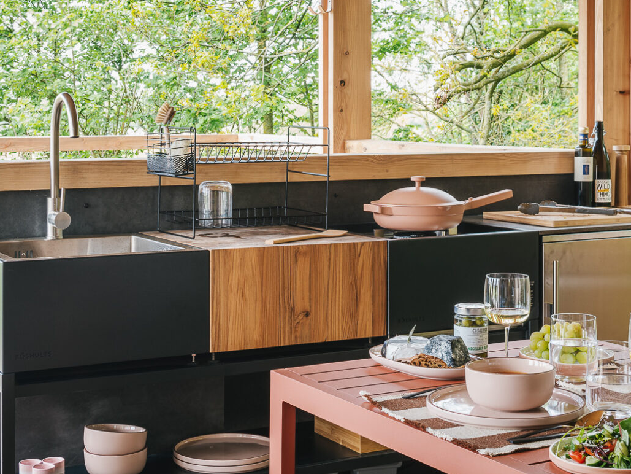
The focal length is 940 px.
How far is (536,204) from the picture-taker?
3.28m

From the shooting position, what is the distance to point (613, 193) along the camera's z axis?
3.69 meters

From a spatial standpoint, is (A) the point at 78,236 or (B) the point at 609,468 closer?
(B) the point at 609,468

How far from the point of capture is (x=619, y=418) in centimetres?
133

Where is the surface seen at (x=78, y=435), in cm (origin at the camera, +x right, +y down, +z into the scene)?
(-68, 57, 273)

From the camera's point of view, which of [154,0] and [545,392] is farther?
[154,0]

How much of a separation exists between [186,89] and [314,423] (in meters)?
6.25

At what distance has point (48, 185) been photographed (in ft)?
8.85

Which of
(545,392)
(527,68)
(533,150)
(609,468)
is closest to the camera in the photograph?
(609,468)

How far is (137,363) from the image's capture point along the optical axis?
2496 millimetres

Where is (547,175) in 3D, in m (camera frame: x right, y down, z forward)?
(0.90, -0.24, 3.58)

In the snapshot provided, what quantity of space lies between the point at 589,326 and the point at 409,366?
0.39m

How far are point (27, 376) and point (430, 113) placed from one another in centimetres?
644

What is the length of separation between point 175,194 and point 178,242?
0.36m

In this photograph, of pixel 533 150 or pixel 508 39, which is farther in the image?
pixel 508 39

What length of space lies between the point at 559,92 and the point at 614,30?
429 cm

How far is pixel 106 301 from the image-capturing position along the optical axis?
234cm

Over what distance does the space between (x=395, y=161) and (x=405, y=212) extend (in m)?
0.43

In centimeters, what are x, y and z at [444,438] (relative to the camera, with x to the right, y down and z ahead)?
(19, 30, 138)

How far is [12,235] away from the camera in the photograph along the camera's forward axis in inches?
106

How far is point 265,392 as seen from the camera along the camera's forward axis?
300 centimetres

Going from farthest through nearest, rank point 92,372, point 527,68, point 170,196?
point 527,68 > point 170,196 > point 92,372

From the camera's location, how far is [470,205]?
2.99m
